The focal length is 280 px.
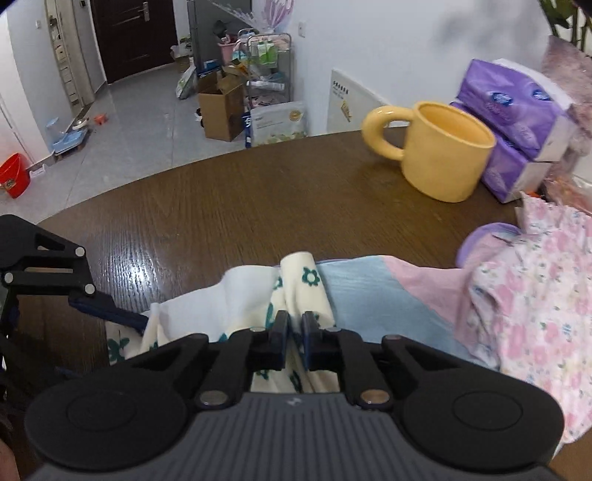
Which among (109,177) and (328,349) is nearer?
(328,349)

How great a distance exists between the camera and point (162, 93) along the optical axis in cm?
230.3

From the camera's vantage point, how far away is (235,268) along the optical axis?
19.4cm

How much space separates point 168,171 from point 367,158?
0.23 m

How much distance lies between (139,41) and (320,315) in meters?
4.33

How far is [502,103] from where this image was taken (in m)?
0.21

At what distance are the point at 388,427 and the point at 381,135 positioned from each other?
29.5 cm

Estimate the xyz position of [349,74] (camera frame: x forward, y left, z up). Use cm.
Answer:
(83.5, -19.3, 63.7)

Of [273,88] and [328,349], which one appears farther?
[273,88]

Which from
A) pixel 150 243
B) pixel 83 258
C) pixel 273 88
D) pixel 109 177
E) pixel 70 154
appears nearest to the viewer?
pixel 83 258

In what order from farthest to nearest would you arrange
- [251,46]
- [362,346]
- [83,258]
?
1. [251,46]
2. [83,258]
3. [362,346]

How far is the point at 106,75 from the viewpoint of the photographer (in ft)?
9.05

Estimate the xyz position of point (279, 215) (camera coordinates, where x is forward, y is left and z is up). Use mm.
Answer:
(248, 14, 33)

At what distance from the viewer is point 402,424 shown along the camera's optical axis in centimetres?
4.5

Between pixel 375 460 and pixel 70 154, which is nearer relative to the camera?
pixel 375 460

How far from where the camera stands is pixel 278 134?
1.24 meters

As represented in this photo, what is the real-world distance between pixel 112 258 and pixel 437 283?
28.0cm

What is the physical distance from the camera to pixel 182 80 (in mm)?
2010

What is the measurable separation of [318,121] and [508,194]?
1.04 m

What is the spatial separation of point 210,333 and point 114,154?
2.12 m

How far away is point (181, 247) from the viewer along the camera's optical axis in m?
0.23

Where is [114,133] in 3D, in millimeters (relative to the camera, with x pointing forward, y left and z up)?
(1860, 1562, 1022)

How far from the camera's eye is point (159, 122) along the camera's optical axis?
6.163 feet
